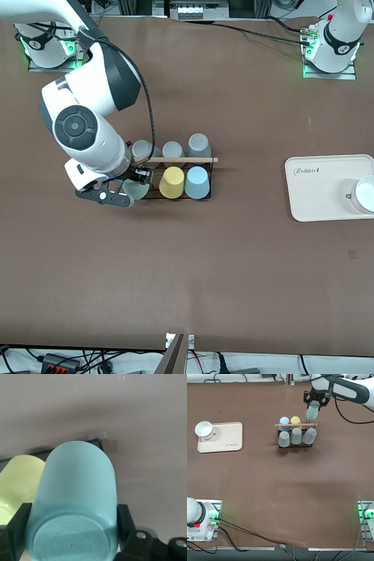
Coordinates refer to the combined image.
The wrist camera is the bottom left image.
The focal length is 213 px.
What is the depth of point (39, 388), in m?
0.345
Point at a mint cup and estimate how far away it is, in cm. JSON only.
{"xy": [72, 486], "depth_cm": 14.0}
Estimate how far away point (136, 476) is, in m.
0.377
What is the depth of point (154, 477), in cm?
37.7
